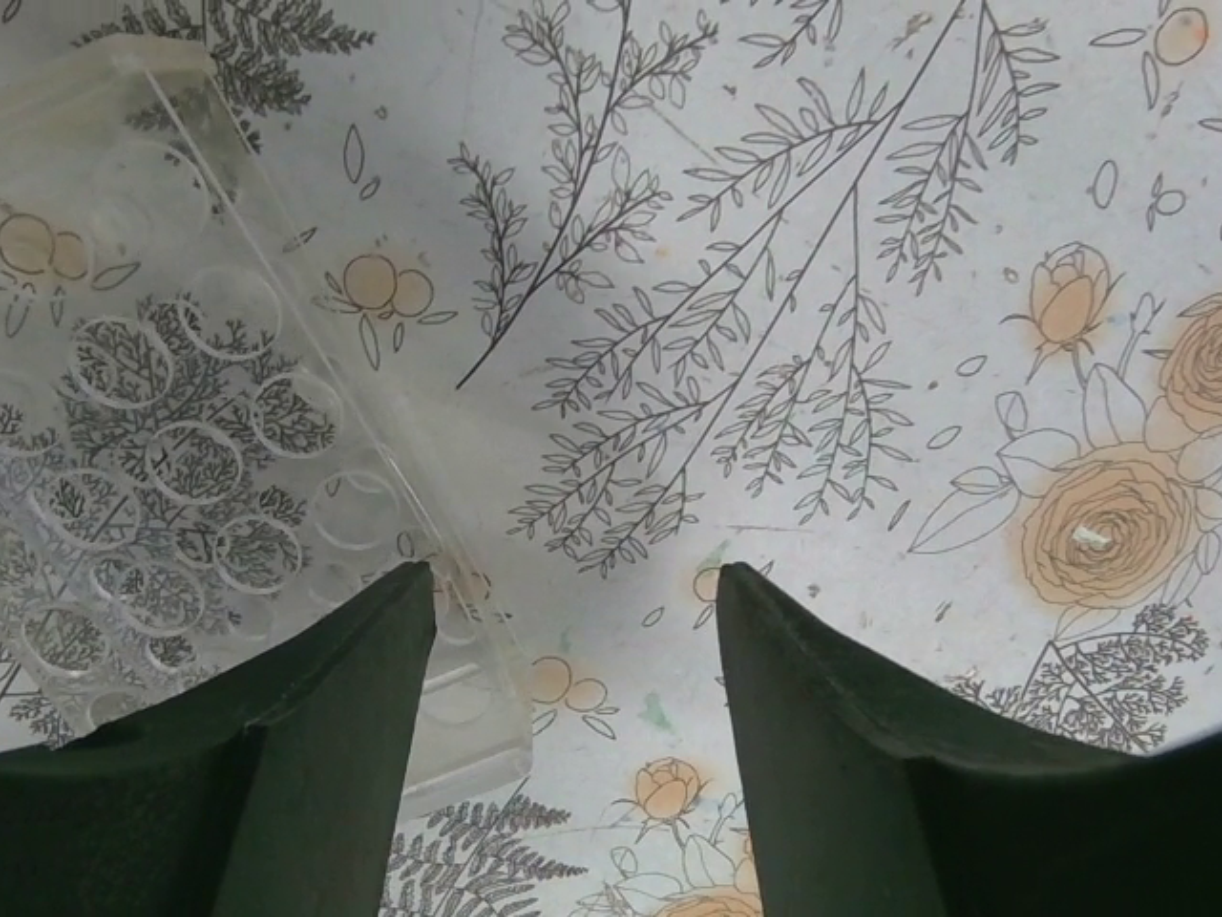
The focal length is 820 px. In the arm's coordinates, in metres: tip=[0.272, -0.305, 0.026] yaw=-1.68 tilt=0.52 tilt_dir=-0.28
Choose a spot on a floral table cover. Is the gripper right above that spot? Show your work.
Floral table cover: at (862, 295)
Spot straight below the gripper: (567, 518)
Error right in the picture ≈ 0.056 m
Error up in the picture ≈ 0.045 m
Picture right, in the arm's axes = (cos(yaw), sin(yaw)) = (cos(-1.68), sin(-1.68)) = (-0.109, -0.994)
Picture up, in the arm's axes = (-sin(yaw), cos(yaw)) = (0.994, -0.109)
Move = error right * picture right + error up * picture up = 0.056 * (-0.109, -0.994) + 0.045 * (0.994, -0.109) = (0.039, -0.061) m
New position = tip + move = (0.272, -0.305) + (0.039, -0.061) = (0.311, -0.366) m
Distance to move = sqrt(0.039^2 + (-0.061)^2) = 0.072 m
Lined up (within 0.02 m)? 0.072 >= 0.02, so no
